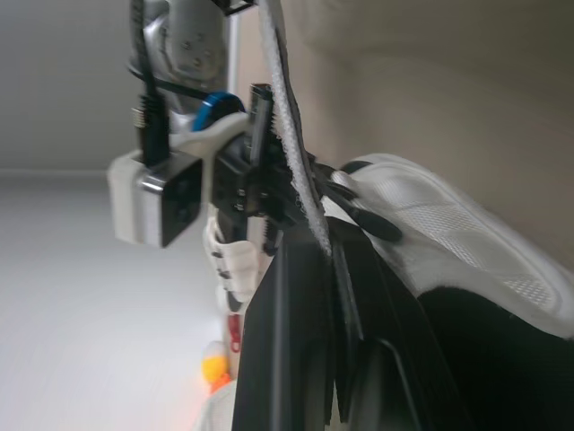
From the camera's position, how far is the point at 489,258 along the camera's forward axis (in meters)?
0.128

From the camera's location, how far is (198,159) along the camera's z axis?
18.7 cm

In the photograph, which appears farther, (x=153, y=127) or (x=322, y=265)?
(x=153, y=127)

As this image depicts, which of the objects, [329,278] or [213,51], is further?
[213,51]

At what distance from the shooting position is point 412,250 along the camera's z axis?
0.096 m

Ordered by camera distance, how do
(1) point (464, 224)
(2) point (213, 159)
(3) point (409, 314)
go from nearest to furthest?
(3) point (409, 314)
(1) point (464, 224)
(2) point (213, 159)

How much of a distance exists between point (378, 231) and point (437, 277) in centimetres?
2.2

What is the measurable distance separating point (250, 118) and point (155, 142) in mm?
52

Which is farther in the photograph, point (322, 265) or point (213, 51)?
point (213, 51)

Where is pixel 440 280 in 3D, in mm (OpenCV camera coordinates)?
(36, 16, 85)

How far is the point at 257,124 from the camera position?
0.621 feet

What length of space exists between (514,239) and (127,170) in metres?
0.164

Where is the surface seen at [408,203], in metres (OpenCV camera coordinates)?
(0.052, -0.004, 0.155)

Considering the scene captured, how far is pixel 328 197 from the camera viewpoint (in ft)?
0.393

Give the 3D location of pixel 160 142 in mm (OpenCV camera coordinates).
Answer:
(-62, -34, 169)

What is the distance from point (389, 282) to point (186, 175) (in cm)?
13.6

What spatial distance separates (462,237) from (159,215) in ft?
0.427

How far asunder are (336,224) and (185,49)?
0.197 m

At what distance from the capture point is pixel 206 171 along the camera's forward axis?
0.197 metres

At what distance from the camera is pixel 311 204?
85 millimetres

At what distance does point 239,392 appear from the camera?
5.6 cm

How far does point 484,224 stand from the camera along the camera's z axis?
143 millimetres

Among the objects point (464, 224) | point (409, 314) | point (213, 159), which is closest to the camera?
point (409, 314)
